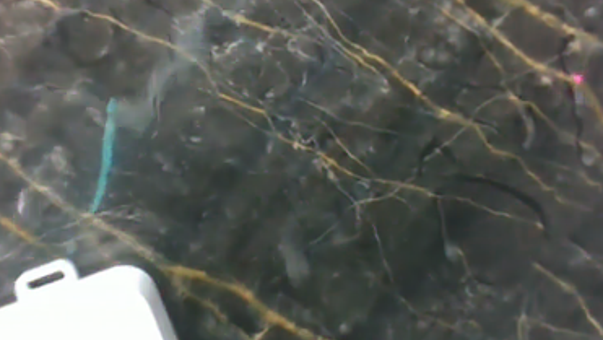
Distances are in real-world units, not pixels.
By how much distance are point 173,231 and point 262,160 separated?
44mm

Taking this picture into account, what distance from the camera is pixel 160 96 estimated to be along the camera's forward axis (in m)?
0.264

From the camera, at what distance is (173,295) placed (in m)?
0.282

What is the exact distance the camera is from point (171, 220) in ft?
0.902

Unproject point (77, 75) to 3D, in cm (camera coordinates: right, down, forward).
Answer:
(-8.1, -3.4, 25.9)

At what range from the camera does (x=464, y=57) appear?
10.75 inches

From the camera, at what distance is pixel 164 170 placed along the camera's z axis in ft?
0.886

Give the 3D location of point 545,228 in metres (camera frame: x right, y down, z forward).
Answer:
(0.092, 0.022, 0.291)

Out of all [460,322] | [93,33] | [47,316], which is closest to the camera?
[47,316]

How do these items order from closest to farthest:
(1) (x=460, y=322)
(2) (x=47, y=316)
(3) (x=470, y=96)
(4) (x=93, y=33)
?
(2) (x=47, y=316)
(4) (x=93, y=33)
(3) (x=470, y=96)
(1) (x=460, y=322)

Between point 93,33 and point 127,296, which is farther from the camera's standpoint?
point 93,33

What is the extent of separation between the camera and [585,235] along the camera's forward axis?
0.294 meters

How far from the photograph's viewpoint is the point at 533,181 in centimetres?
28.6

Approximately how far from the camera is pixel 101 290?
0.773 ft

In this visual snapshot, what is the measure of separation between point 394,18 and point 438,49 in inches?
0.78

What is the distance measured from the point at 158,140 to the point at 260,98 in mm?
41

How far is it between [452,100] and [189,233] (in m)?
0.110

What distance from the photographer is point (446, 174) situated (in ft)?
0.926

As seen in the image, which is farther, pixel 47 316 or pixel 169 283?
pixel 169 283

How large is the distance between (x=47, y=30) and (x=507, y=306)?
20.3 cm

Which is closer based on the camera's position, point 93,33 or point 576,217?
point 93,33

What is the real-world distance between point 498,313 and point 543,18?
0.113m

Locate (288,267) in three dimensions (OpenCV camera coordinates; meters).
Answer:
(-0.005, 0.038, 0.284)
